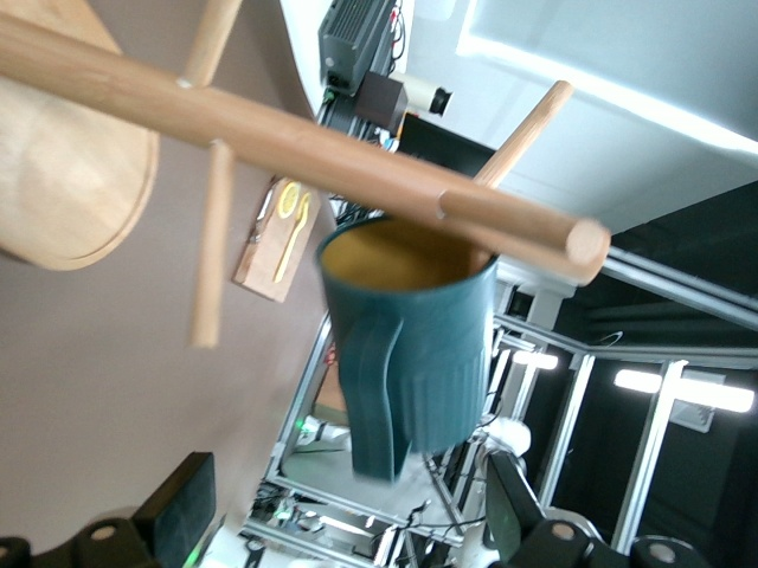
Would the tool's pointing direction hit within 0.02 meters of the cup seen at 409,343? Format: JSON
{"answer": false}
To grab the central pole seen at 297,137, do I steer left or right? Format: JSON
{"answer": "left"}
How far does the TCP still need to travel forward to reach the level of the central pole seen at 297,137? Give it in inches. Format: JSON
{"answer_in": 0.8}
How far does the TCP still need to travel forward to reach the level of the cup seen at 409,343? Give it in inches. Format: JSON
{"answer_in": 0.7}
